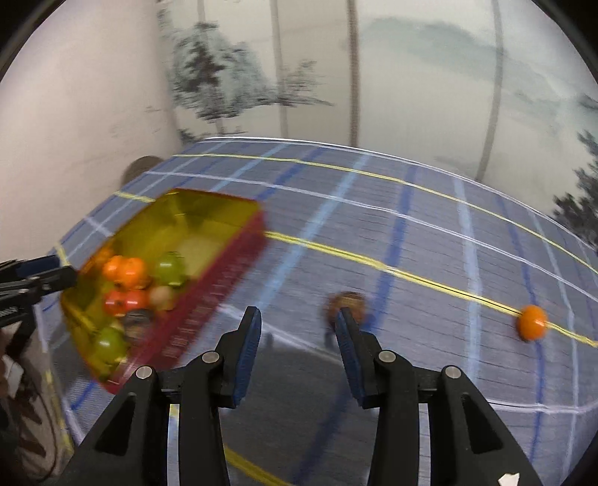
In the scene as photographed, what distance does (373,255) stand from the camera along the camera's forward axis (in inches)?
9.51

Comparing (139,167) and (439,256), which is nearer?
(439,256)

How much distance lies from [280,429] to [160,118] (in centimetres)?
199.6

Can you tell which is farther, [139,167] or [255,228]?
[139,167]

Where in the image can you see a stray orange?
[532,322]

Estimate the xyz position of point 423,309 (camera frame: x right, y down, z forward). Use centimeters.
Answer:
(11.9, 5.3, 18.7)

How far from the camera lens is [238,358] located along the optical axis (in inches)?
2.99

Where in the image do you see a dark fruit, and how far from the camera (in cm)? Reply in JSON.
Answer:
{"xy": [353, 301], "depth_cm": 17.8}

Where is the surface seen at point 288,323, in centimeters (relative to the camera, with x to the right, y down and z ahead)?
(-0.7, 6.1, 19.2)

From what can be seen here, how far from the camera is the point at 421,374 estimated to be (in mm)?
67

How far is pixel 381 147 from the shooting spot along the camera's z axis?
2.432 feet

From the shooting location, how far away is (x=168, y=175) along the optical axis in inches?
18.51

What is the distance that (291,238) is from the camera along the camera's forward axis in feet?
0.89

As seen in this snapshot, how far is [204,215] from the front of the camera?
12.06 inches

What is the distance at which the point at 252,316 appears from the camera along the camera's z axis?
0.10 meters

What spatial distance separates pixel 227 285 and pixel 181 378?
14.4 cm

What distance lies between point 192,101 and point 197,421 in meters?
1.75

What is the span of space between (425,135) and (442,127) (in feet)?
0.24

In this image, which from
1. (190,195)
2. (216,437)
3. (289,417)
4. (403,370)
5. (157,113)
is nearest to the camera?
(216,437)
